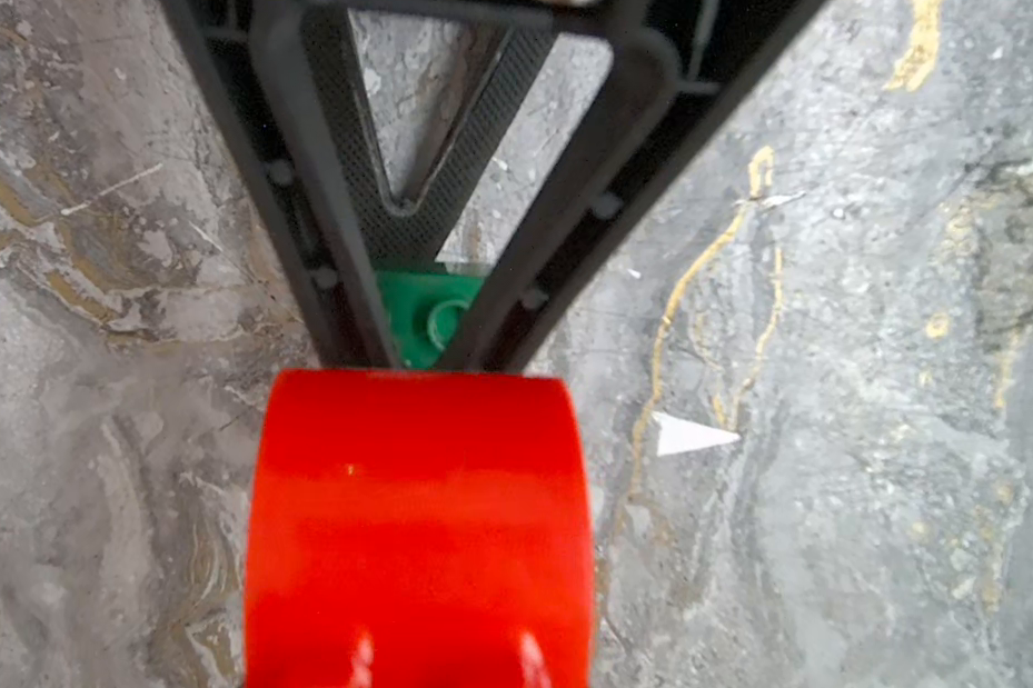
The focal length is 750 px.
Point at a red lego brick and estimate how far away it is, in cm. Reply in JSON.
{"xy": [417, 589], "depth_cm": 6.9}
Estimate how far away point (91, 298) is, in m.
0.18
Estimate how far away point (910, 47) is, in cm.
15.9
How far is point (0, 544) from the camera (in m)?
0.18
